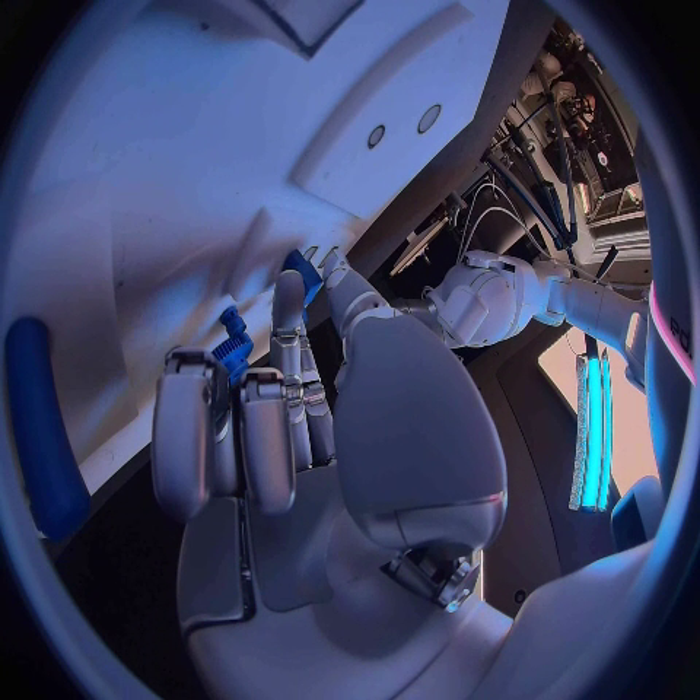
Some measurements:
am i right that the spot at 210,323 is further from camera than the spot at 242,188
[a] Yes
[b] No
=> [a]
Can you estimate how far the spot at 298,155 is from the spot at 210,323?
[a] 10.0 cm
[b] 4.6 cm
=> [a]
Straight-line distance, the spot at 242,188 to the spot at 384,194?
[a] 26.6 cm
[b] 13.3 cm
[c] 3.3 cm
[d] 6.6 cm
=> [b]
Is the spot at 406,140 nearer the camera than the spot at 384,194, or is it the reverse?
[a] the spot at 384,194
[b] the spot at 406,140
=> [b]
